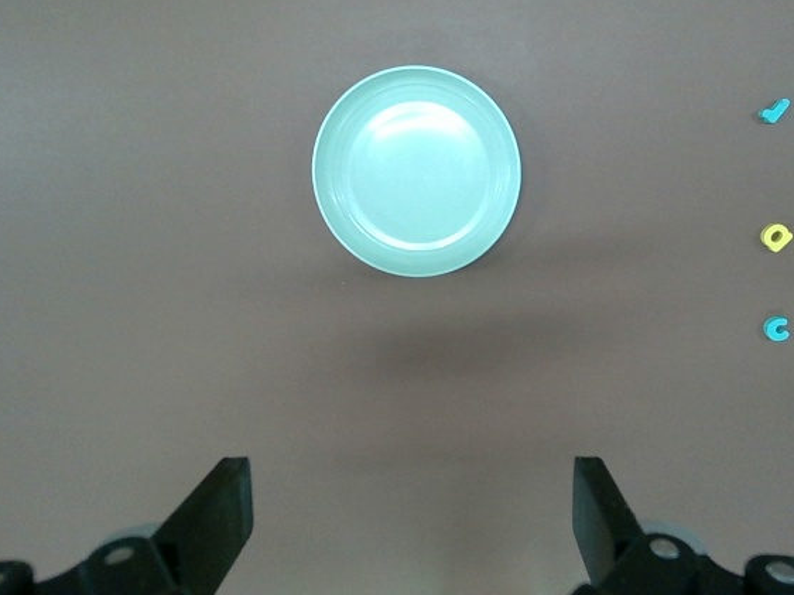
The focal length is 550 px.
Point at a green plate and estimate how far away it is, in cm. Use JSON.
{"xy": [416, 170], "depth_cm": 53.5}
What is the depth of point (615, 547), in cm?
11.4
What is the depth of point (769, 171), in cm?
53.2
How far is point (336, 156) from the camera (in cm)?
52.7
